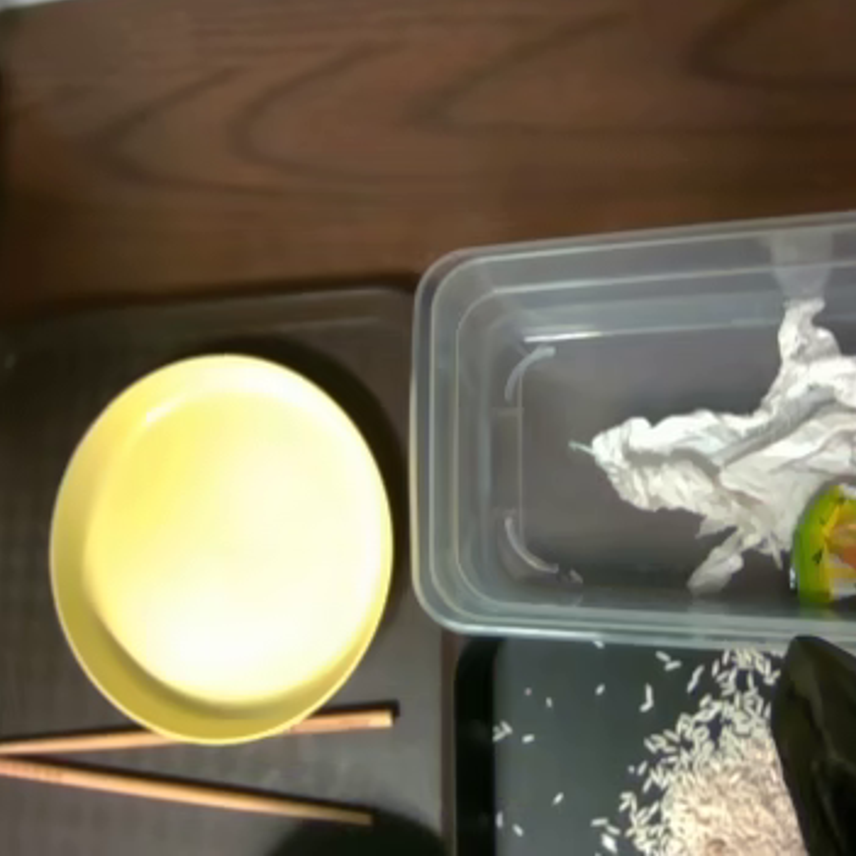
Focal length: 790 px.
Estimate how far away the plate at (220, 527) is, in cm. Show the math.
Real size ≈ 18.6 cm
Opposite edges: (220, 357), (220, 742)
Size in the image = 742 − 357 = 385 px
Distance from the camera = focal length × real size ÷ size in the image = 790 × 18.6 ÷ 385 = 38.2 cm
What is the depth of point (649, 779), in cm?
32.8
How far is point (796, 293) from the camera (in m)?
0.304
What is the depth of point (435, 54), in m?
0.409
